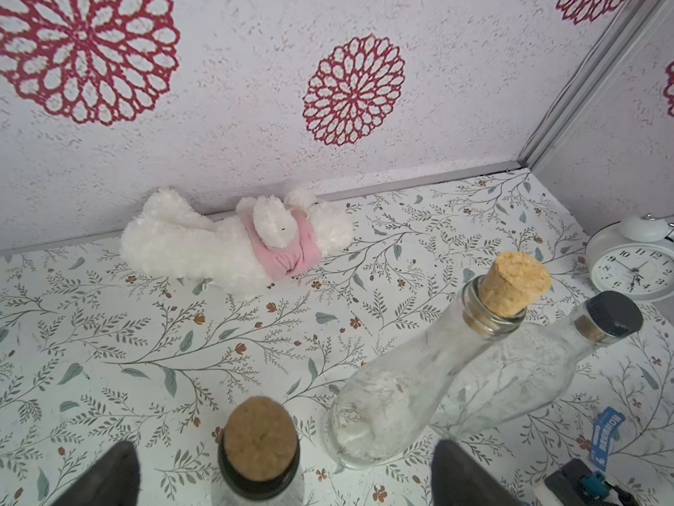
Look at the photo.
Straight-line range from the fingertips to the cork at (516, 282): 4.8 in.
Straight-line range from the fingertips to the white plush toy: 13.9 in.
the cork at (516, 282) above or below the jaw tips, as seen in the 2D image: Above.
